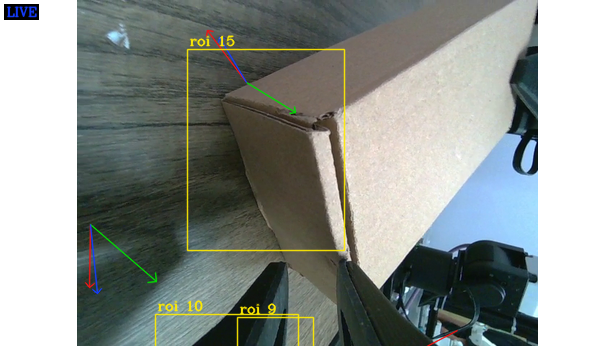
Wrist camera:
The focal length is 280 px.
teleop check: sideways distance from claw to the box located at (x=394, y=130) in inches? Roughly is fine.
1 in to the right
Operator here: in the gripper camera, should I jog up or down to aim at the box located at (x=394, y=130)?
up
